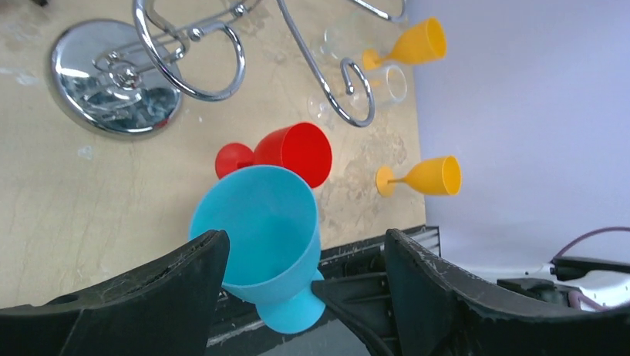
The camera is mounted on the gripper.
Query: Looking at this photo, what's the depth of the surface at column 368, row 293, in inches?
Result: 13.1 inches
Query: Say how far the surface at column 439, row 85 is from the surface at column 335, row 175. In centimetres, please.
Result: 44.9 centimetres
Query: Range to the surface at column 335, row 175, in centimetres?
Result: 67.4 centimetres
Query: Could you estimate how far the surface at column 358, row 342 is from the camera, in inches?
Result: 26.2 inches
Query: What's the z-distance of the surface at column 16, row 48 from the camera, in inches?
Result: 14.1 inches
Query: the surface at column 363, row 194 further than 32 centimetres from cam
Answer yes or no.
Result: Yes
